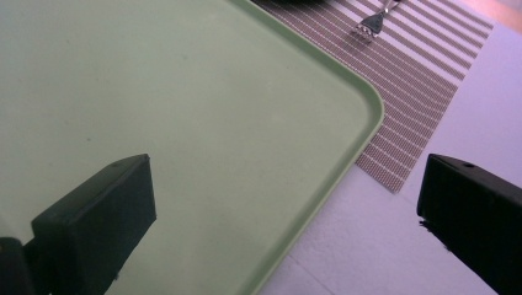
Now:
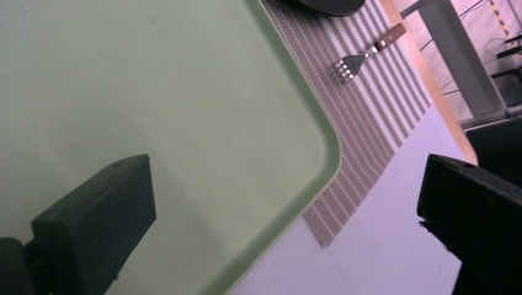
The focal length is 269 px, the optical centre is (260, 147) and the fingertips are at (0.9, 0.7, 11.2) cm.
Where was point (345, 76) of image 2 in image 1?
[368, 37]
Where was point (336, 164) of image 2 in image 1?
[379, 111]
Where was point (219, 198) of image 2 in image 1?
[271, 168]
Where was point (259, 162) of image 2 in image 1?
[300, 132]
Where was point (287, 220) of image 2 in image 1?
[339, 171]
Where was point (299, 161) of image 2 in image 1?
[340, 121]
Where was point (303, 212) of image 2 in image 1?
[353, 159]
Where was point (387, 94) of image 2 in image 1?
[426, 35]
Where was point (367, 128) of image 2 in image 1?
[411, 73]
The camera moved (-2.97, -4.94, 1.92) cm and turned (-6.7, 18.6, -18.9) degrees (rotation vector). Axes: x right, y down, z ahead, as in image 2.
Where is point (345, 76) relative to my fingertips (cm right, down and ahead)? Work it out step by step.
Same point in image 1: (368, 37)
Lens distortion: small
Without the rotation = (368, 37) rotated by (6.7, -18.6, 18.9) degrees = (312, 37)
Disparity in y = 37 - 76 = -39 px
Pixels from centre = 37 - 147 = -110 px
Depth = (focal length * move down - pixels from centre * move ahead) / disparity = (269 * (-4.94) - (-110) * 1.92) / (-39) = (-1328.86 - (-211.2)) / (-39) = -1117.66 / (-39) = 28.7 cm
Right of the camera = (x - centre x) * depth / focal length = (345 - 260) * 28.7 / 269 = 9.1 cm
Down from the camera = (y - centre y) * depth / focal length = (76 - 147) * 28.7 / 269 = -7.6 cm
Offset = (right, down, depth) - fingertips = (9.1, -7.6, 28.7) - (0.9, 0.7, 11.2) = (8.2, -8.3, 17.5) cm
Between the fingers? no
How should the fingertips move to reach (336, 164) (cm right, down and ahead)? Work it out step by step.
Same point in image 1: (379, 111)
Lens distortion: small
Without the rotation = (379, 111) rotated by (6.7, -18.6, 18.9) degrees = (297, 107)
Disparity in y = 107 - 164 = -57 px
Pixels from centre = 107 - 147 = -40 px
Depth = (focal length * move down - pixels from centre * move ahead) / disparity = (269 * (-4.94) - (-40) * 1.92) / (-57) = (-1328.86 - (-76.8)) / (-57) = -1252.06 / (-57) = 22.0 cm
Right of the camera = (x - centre x) * depth / focal length = (336 - 260) * 22.0 / 269 = 6.2 cm
Down from the camera = (y - centre y) * depth / focal length = (164 - 147) * 22.0 / 269 = 1.4 cm
Offset = (right, down, depth) - fingertips = (6.2, 1.4, 22.0) - (0.9, 0.7, 11.2) = (5.3, 0.7, 10.8) cm
Between the fingers? no
